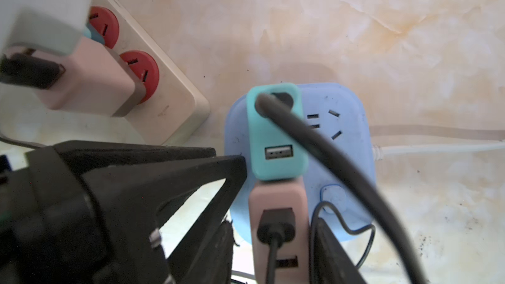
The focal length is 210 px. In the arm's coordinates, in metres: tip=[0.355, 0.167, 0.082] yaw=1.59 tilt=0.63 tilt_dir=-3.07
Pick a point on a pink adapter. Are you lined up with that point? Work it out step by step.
Pink adapter: pixel (279, 195)
Spot straight below the gripper: (273, 232)
Gap right in the image ≈ 0.002 m
Gap up in the image ≈ 0.017 m
Image right, in the arm's axes = (cos(yaw), sin(yaw)) = (cos(1.59), sin(1.59)) = (-0.019, 1.000)
Image up, in the arm's axes = (-sin(yaw), cos(yaw)) = (-1.000, -0.019)
Move = gap right × image right + gap up × image up = 0.002 × (-0.019, 1.000) + 0.017 × (-1.000, -0.019) = (-0.017, 0.002) m
Target = tip + move = (0.355, 0.167) + (-0.017, 0.002) = (0.338, 0.169) m
Distance to move = √((-0.017)² + 0.002²) = 0.017 m
Lined up (within 0.02 m)? 0.017 < 0.02, so yes
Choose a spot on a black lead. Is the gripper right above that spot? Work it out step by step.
Black lead: pixel (272, 262)
Spot straight below the gripper: (273, 232)
Gap right in the image ≈ 0.000 m
Gap up in the image ≈ -0.002 m
Image right, in the arm's axes = (cos(yaw), sin(yaw)) = (cos(1.59), sin(1.59)) = (-0.019, 1.000)
Image up, in the arm's axes = (-sin(yaw), cos(yaw)) = (-1.000, -0.019)
Move = gap right × image right + gap up × image up = 0.000 × (-0.019, 1.000) + (-0.002) × (-1.000, -0.019) = (0.002, 0.000) m
Target = tip + move = (0.355, 0.167) + (0.002, 0.000) = (0.357, 0.167) m
Distance to move = √(0.002² + 0.000²) = 0.002 m
Lined up (within 0.02 m)? 0.002 < 0.02, so yes
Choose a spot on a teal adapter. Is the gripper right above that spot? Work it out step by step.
Teal adapter: pixel (259, 134)
Spot straight below the gripper: (273, 232)
Gap right in the image ≈ -0.006 m
Gap up in the image ≈ 0.041 m
Image right, in the arm's axes = (cos(yaw), sin(yaw)) = (cos(1.59), sin(1.59)) = (-0.019, 1.000)
Image up, in the arm's axes = (-sin(yaw), cos(yaw)) = (-1.000, -0.019)
Move = gap right × image right + gap up × image up = -0.006 × (-0.019, 1.000) + 0.041 × (-1.000, -0.019) = (-0.041, -0.007) m
Target = tip + move = (0.355, 0.167) + (-0.041, -0.007) = (0.314, 0.160) m
Distance to move = √((-0.041)² + (-0.007)²) = 0.042 m
Lined up (within 0.02 m)? 0.042 ≥ 0.02, so no
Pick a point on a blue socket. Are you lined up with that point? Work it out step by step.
Blue socket: pixel (356, 140)
Spot straight below the gripper: (273, 232)
Gap right in the image ≈ 0.053 m
Gap up in the image ≈ 0.041 m
Image right, in the arm's axes = (cos(yaw), sin(yaw)) = (cos(1.59), sin(1.59)) = (-0.019, 1.000)
Image up, in the arm's axes = (-sin(yaw), cos(yaw)) = (-1.000, -0.019)
Move = gap right × image right + gap up × image up = 0.053 × (-0.019, 1.000) + 0.041 × (-1.000, -0.019) = (-0.042, 0.052) m
Target = tip + move = (0.355, 0.167) + (-0.042, 0.052) = (0.313, 0.219) m
Distance to move = √((-0.042)² + 0.052²) = 0.067 m
Lined up (within 0.02 m)? 0.067 ≥ 0.02, so no
